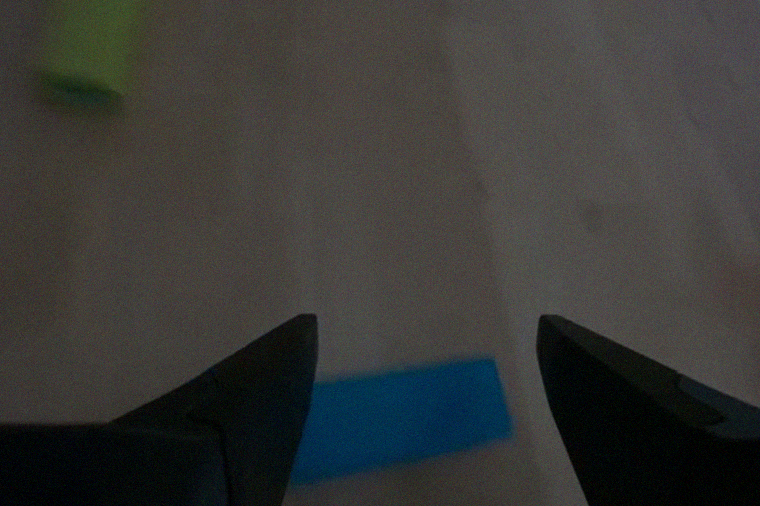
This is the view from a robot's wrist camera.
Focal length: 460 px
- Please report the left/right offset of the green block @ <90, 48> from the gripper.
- 10.6 cm to the left.
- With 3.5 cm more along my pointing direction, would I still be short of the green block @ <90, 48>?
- Yes.
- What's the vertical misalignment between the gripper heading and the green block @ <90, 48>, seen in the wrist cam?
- 6.6 cm up.
